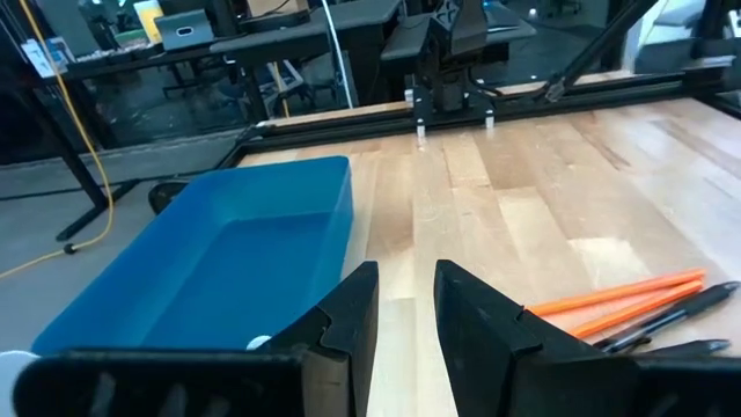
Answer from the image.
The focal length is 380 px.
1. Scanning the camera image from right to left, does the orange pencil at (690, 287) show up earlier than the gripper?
yes
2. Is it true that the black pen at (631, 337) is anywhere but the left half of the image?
yes
